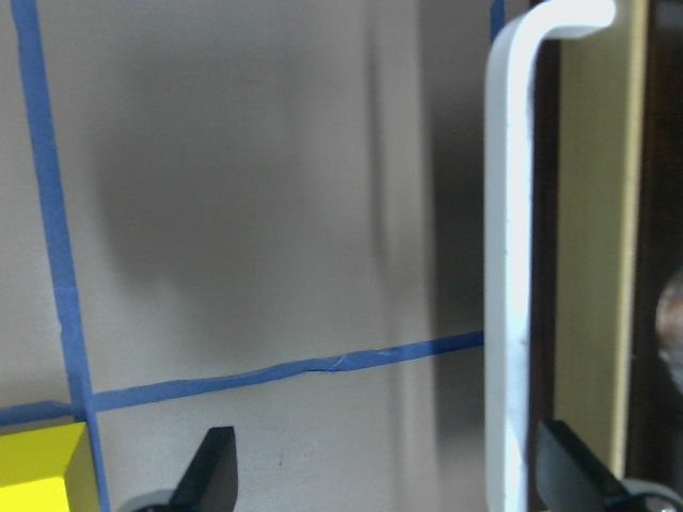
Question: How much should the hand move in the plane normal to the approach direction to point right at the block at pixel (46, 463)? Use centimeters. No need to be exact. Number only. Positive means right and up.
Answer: [-14, -4]

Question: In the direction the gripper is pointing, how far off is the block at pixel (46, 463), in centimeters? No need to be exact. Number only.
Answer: 5

